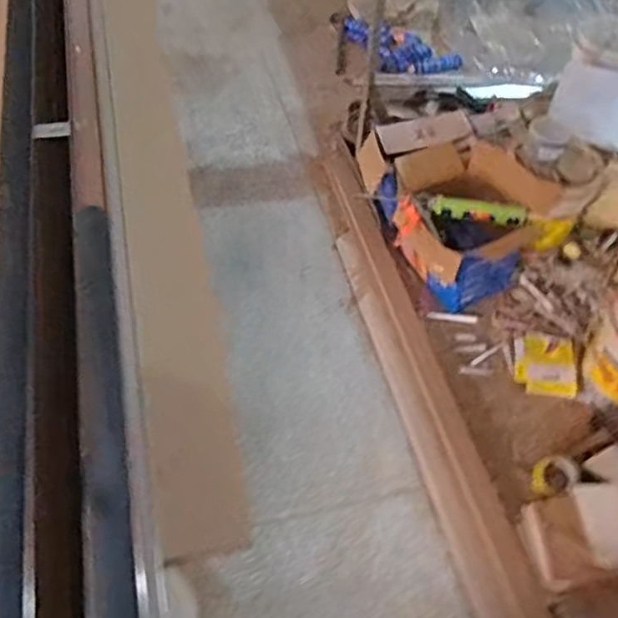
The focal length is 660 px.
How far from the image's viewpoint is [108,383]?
0.471 metres

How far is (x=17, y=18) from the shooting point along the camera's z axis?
0.793 m

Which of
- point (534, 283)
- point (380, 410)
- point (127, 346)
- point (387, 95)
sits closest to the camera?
point (127, 346)

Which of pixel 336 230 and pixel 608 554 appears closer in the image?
pixel 608 554

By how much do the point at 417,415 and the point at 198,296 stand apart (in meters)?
0.689

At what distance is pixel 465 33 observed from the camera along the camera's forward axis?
8.646 ft

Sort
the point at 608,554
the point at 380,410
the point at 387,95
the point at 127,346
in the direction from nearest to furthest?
the point at 127,346 → the point at 608,554 → the point at 380,410 → the point at 387,95

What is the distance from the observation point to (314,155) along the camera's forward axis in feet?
7.706

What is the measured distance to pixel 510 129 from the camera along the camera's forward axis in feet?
7.708

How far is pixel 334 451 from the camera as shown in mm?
1651

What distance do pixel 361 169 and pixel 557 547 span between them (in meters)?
1.250

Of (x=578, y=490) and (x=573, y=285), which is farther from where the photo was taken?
(x=573, y=285)

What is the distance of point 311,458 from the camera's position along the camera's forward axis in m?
1.638

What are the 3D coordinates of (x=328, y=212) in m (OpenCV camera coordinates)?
(0.061, -0.305, 2.117)

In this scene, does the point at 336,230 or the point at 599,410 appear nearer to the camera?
the point at 599,410

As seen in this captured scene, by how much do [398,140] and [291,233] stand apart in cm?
44.4

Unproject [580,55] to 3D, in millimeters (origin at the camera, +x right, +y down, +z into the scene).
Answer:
(873, -817, 2212)

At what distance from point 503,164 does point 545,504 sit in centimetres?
90.4

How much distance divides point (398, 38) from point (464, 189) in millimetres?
1108

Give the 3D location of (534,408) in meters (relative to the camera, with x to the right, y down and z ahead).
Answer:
(0.583, 0.260, 1.728)

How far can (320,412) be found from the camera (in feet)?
5.646

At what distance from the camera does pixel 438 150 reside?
1874 millimetres

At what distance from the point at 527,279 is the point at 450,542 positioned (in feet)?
2.762
